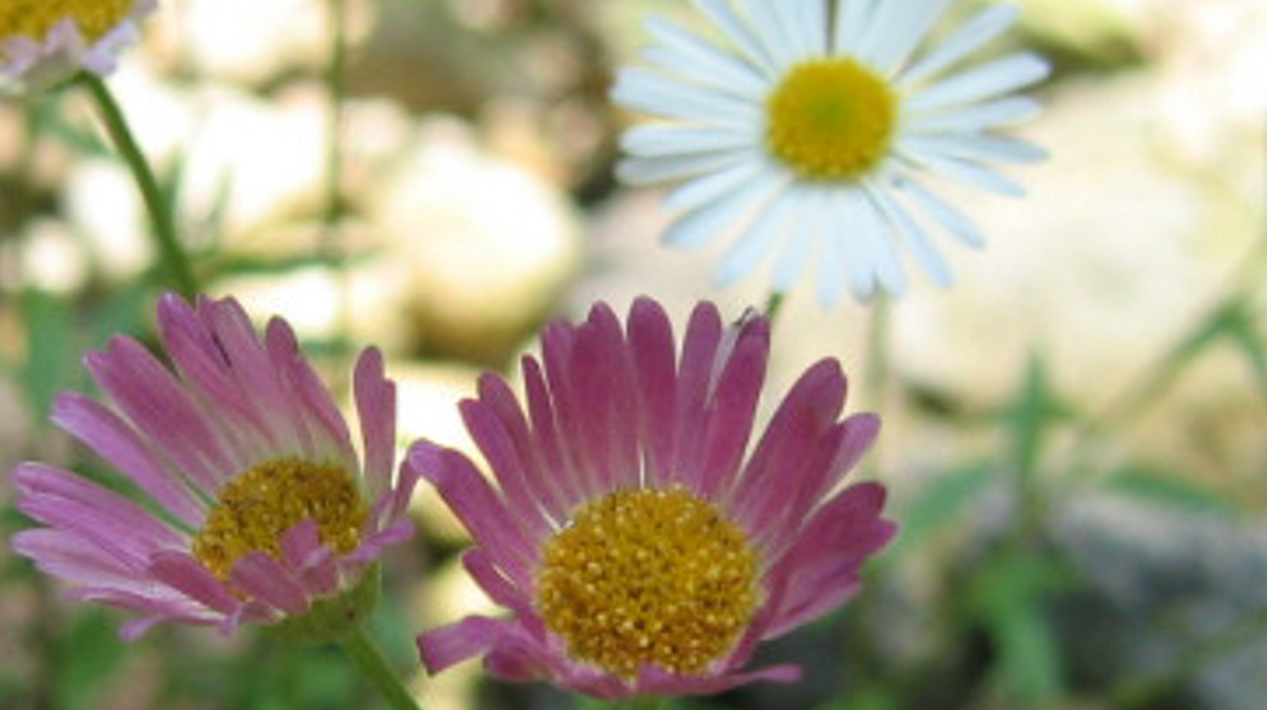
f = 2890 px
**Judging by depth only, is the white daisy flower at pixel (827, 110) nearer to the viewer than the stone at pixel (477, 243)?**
Yep.

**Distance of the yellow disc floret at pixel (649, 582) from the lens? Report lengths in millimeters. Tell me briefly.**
Approximately 118 millimeters.

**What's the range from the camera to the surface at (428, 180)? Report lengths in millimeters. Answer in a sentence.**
The surface at (428, 180) sits about 323 millimeters away.

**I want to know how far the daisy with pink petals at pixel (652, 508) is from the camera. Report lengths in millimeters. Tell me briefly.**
Roughly 119 millimeters from the viewpoint.

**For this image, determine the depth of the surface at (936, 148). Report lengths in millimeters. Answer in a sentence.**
The camera is 129 millimeters from the surface at (936, 148).

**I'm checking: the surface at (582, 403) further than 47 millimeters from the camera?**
Yep.

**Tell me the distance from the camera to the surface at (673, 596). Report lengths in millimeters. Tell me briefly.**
117 millimeters or so.

